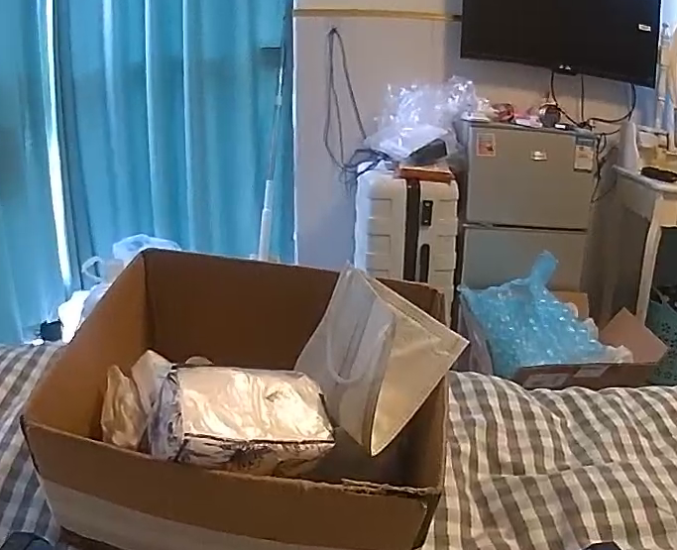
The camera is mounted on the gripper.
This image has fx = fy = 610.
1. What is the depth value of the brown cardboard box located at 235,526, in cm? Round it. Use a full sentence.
From the lens, the brown cardboard box located at 235,526 is about 28 centimetres away.
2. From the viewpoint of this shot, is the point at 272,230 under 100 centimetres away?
Nope.
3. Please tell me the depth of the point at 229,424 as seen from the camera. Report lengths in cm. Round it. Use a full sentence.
The point at 229,424 sits 27 centimetres from the camera.
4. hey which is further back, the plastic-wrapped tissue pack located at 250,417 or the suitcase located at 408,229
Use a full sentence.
Of the plastic-wrapped tissue pack located at 250,417 and the suitcase located at 408,229, the more remote from the camera is the suitcase.
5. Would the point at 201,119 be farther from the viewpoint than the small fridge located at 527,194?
Yep.
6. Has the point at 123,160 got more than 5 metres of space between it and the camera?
Nope.
